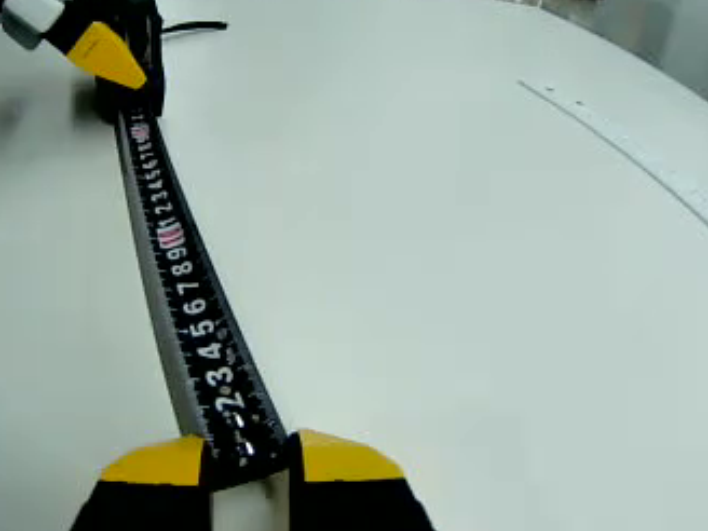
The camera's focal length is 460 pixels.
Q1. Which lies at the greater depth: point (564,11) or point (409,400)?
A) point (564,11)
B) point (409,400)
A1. A)

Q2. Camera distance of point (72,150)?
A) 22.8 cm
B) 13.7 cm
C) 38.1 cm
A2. A)

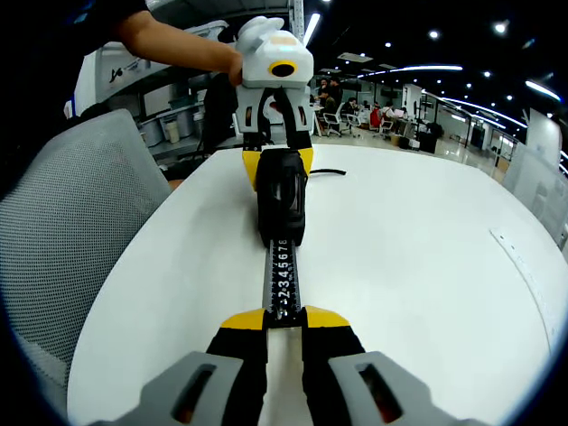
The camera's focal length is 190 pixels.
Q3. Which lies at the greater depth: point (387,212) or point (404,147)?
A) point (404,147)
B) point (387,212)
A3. A)

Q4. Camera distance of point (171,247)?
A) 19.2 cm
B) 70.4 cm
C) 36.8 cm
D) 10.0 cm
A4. A)

